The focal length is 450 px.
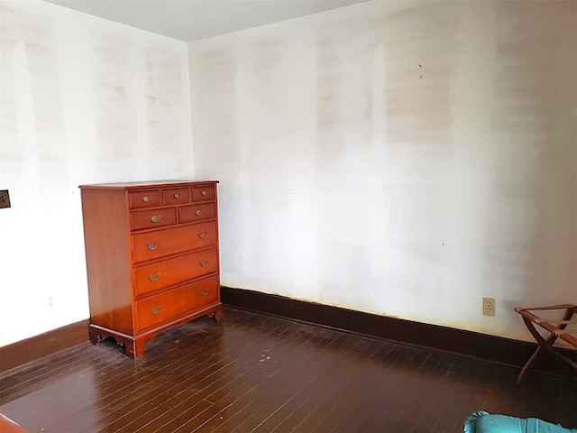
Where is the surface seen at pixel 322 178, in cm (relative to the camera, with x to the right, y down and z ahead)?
(25, -28, 330)

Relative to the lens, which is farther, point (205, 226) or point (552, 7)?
point (205, 226)

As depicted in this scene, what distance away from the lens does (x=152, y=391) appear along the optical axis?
2473 millimetres

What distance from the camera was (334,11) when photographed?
3.11 m

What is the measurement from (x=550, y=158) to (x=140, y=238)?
2.49 metres

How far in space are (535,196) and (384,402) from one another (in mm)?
1428

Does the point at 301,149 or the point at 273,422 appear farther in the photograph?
the point at 301,149

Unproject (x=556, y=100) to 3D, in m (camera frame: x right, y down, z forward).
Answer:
(1.47, -0.63, 2.46)

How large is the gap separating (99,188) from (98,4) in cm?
119

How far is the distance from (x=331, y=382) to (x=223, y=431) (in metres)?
0.72

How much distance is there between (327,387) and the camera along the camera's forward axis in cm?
249

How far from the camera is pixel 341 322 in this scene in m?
3.32

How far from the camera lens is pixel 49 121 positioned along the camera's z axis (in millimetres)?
2912

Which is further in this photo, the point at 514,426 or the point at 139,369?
the point at 139,369

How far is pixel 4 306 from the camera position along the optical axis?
2.73 m

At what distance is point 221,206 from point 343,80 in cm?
150

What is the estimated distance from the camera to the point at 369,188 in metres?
3.10

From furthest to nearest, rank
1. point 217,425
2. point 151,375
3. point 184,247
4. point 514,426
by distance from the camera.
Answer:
point 184,247, point 151,375, point 217,425, point 514,426

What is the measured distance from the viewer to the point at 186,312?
325cm

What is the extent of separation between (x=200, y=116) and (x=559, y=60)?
267 cm

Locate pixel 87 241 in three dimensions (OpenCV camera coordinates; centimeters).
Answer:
(-139, 17, 311)

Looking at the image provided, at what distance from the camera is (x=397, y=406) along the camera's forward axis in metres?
2.28

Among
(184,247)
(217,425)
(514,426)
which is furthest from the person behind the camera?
(184,247)
